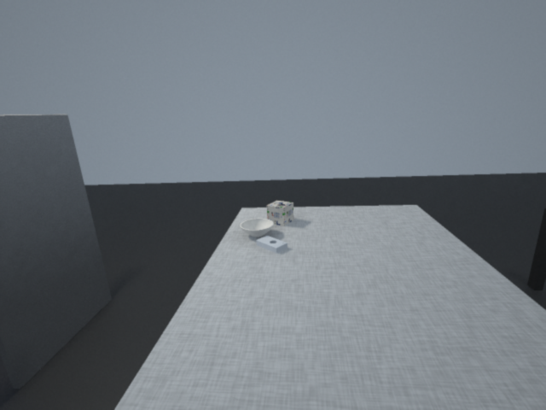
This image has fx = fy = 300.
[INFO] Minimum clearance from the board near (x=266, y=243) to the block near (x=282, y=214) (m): 0.13 meters
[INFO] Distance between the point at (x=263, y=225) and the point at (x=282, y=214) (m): 0.08 meters
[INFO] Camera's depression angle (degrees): 17 degrees
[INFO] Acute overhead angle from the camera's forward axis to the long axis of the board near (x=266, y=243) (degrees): 43 degrees
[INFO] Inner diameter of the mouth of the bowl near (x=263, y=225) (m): 0.10 meters
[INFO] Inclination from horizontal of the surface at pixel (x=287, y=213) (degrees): 90 degrees
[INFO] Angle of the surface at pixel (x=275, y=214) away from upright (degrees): 0 degrees
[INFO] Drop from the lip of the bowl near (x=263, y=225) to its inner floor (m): 0.03 meters
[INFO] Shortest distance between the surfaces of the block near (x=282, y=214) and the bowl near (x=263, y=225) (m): 0.05 meters
